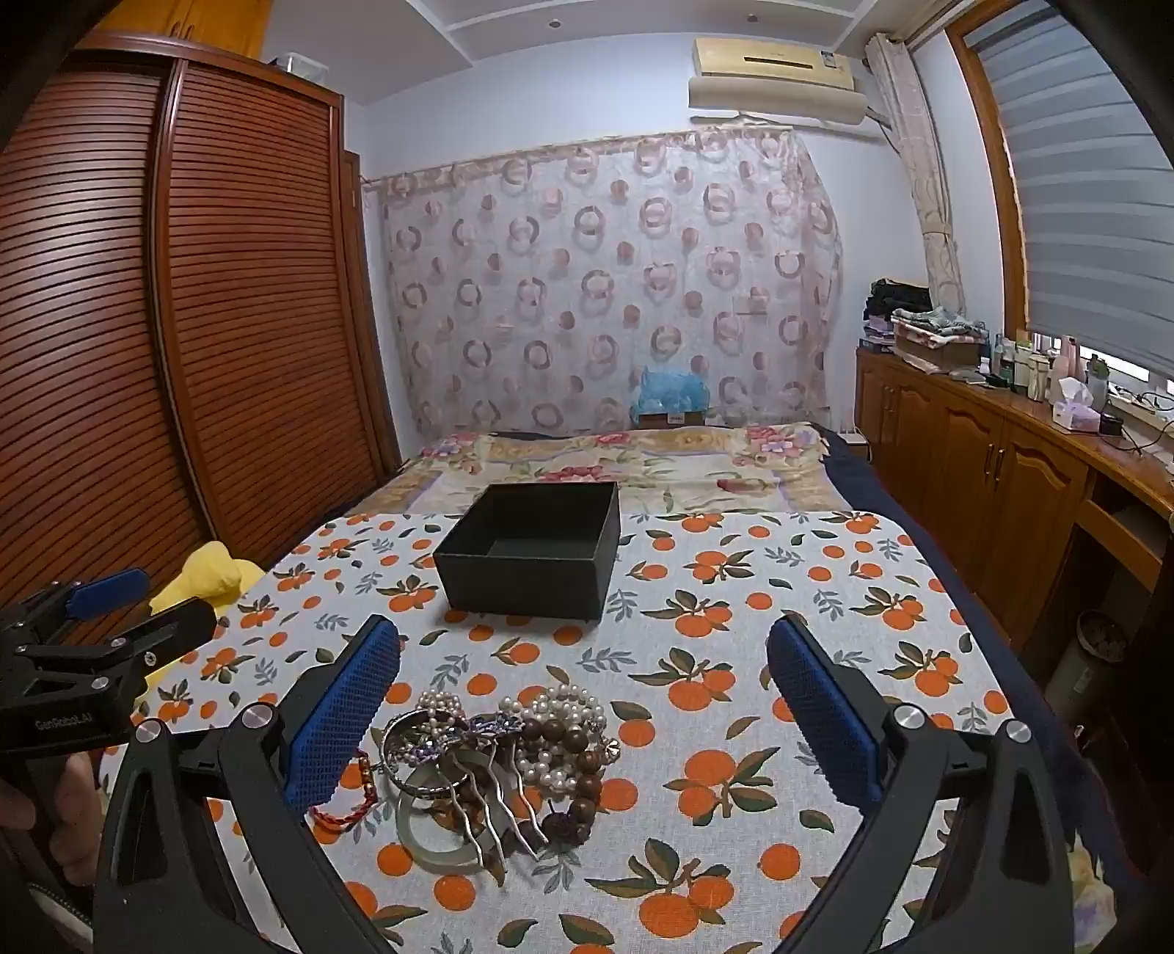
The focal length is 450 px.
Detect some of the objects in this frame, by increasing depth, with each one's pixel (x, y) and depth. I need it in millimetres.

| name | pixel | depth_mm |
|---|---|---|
| pearl necklace | [564, 743] | 217 |
| silver bangle | [416, 738] | 234 |
| black box | [547, 550] | 427 |
| yellow cloth | [210, 574] | 550 |
| blue plastic bag | [660, 392] | 2125 |

